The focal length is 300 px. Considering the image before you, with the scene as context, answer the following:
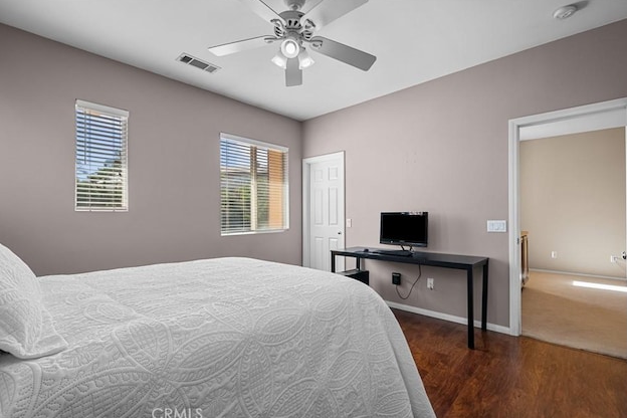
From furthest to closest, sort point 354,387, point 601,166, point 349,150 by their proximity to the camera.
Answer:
point 601,166 > point 349,150 > point 354,387

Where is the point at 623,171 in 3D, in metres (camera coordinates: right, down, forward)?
(5.49, -0.67, 5.34)

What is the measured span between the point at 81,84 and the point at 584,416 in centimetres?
456

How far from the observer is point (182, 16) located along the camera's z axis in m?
2.39

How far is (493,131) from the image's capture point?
311 cm

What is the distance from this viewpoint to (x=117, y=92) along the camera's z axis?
120 inches

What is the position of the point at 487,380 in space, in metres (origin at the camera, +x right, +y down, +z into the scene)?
(1.23, 1.21, 2.14)

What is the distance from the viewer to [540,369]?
229 cm

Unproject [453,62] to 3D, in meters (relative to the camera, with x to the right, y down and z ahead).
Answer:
(1.45, -1.52, 3.13)

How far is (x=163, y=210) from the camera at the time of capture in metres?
3.36

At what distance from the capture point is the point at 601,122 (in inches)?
190

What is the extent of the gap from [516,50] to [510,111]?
558 millimetres

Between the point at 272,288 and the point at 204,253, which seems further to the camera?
the point at 204,253

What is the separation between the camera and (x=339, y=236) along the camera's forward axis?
456 centimetres

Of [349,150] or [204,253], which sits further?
[349,150]

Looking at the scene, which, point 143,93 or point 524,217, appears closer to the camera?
point 143,93

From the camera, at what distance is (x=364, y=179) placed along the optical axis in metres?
4.19

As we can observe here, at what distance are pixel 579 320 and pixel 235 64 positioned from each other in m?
4.60

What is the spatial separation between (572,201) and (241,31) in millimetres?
6636

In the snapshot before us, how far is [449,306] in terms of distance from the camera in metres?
3.39

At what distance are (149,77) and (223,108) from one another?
3.02ft

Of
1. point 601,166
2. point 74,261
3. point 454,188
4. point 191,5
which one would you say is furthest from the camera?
point 601,166

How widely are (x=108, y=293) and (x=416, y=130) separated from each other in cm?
346
